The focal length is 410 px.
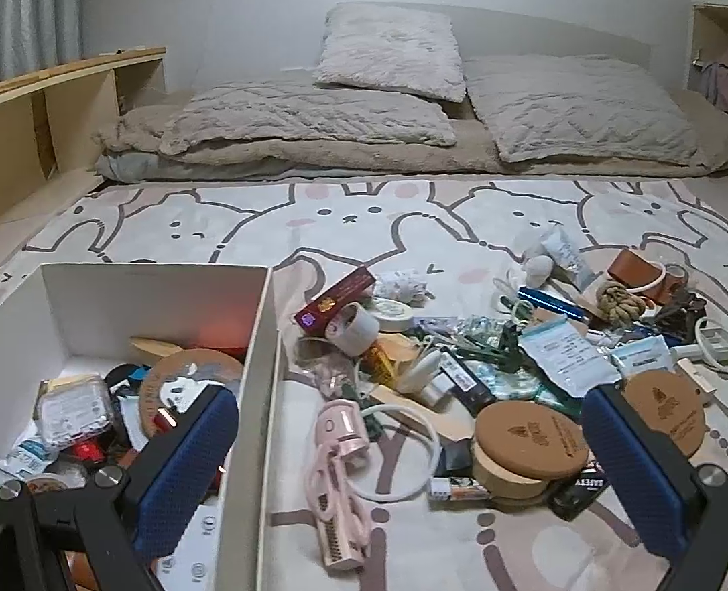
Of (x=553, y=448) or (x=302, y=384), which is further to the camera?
(x=302, y=384)

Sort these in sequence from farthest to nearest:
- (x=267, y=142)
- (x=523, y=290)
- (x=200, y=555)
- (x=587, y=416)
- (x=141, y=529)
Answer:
1. (x=267, y=142)
2. (x=523, y=290)
3. (x=200, y=555)
4. (x=587, y=416)
5. (x=141, y=529)

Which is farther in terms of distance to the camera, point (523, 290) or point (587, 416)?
point (523, 290)

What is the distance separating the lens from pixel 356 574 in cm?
23.0

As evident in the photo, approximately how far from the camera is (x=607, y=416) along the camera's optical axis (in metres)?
0.090

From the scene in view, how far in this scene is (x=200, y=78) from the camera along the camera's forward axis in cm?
112.7

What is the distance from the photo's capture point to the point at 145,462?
0.256ft

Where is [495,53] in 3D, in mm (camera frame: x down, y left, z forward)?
(-785, -413, 1119)

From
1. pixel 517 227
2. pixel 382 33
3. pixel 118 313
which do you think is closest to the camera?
pixel 118 313

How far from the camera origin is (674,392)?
303 millimetres

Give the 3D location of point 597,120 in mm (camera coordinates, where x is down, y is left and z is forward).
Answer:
(-447, -592, 863)

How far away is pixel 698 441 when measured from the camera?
265 mm

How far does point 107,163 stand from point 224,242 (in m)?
0.491

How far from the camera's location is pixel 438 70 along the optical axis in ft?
3.040

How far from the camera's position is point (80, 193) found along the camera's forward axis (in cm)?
73.6

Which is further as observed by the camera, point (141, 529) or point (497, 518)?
point (497, 518)

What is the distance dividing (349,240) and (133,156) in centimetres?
60.2

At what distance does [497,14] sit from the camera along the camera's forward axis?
1041 mm

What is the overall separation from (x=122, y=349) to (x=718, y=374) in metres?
0.656

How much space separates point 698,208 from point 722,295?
1.214 feet

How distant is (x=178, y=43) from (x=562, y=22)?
127.7 cm

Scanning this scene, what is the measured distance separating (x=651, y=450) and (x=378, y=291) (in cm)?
39.9

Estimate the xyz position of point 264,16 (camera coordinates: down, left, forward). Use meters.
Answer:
(-0.845, 0.330, 1.030)
